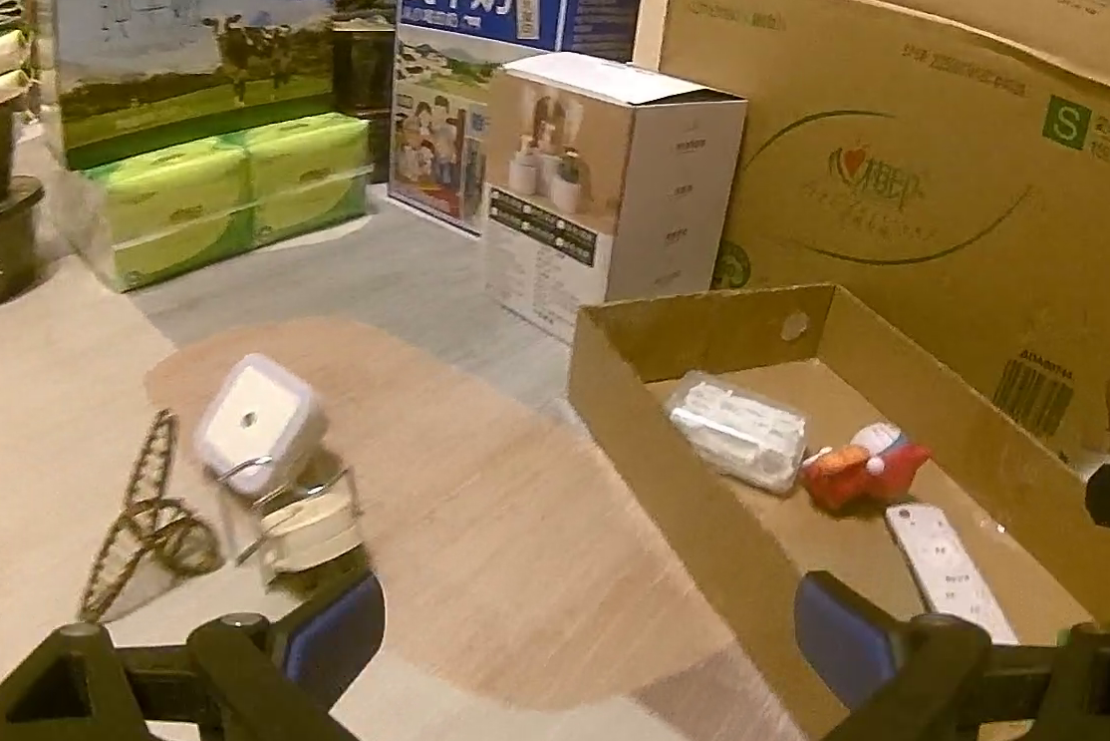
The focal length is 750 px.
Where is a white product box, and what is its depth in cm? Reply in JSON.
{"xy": [612, 187], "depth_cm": 44.7}
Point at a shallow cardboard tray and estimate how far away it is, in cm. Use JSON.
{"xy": [654, 418], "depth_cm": 36.3}
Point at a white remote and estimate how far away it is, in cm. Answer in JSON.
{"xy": [951, 571], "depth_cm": 35.2}
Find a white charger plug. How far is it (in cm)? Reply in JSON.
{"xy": [253, 422], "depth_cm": 35.2}
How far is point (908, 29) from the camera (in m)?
0.409
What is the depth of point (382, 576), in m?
0.330
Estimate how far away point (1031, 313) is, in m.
0.431
